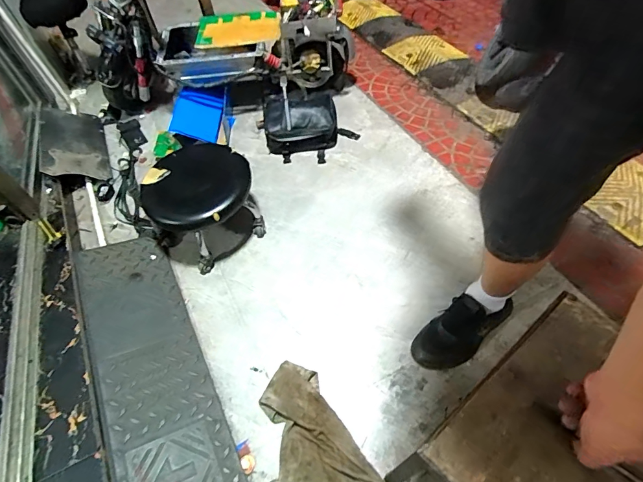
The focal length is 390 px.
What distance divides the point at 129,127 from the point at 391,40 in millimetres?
1245

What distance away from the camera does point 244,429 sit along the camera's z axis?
89.1 cm

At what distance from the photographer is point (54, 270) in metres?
1.08

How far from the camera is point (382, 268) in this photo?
1.12 metres

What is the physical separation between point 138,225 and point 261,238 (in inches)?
16.53

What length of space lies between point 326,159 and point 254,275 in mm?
507

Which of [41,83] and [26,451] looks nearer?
[26,451]

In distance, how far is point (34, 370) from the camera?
3.022 ft

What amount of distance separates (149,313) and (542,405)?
90.8 cm

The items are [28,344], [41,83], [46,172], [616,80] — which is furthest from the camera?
[41,83]

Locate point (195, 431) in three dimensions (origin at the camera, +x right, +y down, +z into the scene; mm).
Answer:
(-290, 436, 869)

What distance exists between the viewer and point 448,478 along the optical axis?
50.9 cm

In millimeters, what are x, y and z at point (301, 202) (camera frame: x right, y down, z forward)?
(-70, -124, 1260)

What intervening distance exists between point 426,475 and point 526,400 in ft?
1.29

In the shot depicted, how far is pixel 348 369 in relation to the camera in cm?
96.0

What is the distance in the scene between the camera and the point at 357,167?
1345mm

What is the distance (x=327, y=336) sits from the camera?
1.01 metres

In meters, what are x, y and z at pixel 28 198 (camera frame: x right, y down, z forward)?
(-0.977, -0.142, 1.215)

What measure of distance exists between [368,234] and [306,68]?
0.68 m

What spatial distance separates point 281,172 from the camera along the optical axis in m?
1.35

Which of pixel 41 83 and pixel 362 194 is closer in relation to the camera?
pixel 362 194

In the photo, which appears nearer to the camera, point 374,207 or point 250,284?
point 250,284

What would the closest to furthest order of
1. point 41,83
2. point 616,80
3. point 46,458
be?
point 616,80, point 46,458, point 41,83
